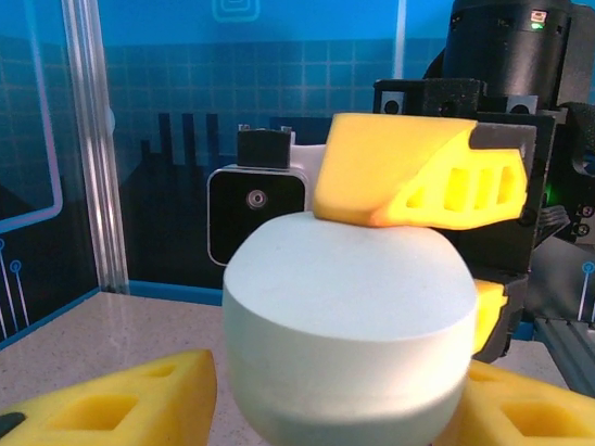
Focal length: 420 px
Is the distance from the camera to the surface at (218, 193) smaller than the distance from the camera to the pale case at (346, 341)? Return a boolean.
false

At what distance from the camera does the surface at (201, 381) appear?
0.085 meters

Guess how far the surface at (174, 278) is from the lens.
0.788 meters

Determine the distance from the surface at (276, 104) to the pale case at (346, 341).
0.636 meters

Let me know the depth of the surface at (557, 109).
0.205 meters

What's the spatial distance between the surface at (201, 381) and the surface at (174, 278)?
0.737 meters

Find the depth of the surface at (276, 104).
0.654 meters

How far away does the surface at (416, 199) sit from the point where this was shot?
0.085 meters

